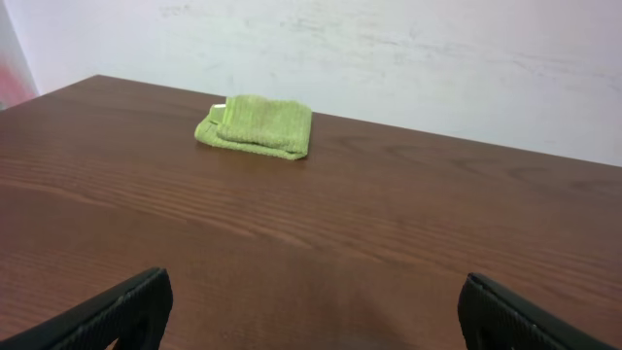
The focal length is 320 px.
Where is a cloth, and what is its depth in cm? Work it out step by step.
Location: (259, 125)
Endpoints: (208, 115), (309, 133)
Apparent size = sqrt((309 - 208)^2 + (133 - 115)^2) = 103 px
Actual size: about 16.0 cm
Distance = focal length * actual size / apparent size = 320 * 16.0 / 103 = 49.7 cm
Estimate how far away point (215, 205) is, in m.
0.364
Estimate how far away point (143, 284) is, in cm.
8.1
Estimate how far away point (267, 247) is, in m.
0.321
